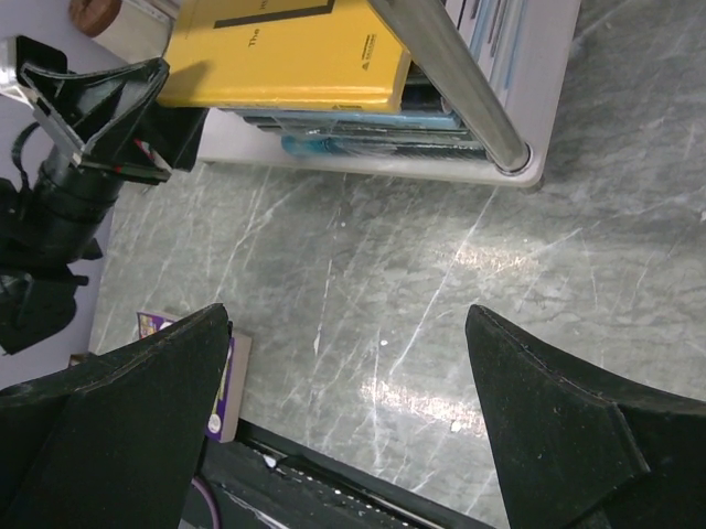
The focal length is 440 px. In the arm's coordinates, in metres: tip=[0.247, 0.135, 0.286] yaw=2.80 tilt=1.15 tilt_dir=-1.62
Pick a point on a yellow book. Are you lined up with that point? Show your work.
Yellow book: at (273, 54)
Where the gripper would land, going straight down: (532, 333)
Gap right in the picture ≈ -0.098 m
Gap up in the picture ≈ 0.173 m
Picture right, in the arm's axes = (cos(yaw), sin(yaw)) = (cos(2.80), sin(2.80)) = (-0.942, 0.335)
Picture up, in the arm's axes = (-sin(yaw), cos(yaw)) = (-0.335, -0.942)
Move = gap right · picture right + gap up · picture up = -0.098 · (-0.942, 0.335) + 0.173 · (-0.335, -0.942) = (0.034, -0.196) m
New position = tip + move = (0.247, 0.135) + (0.034, -0.196) = (0.281, -0.061) m
Distance to move = √(0.034² + (-0.196)²) = 0.199 m
Lined up (within 0.02 m)? 0.199 ≥ 0.02, so no
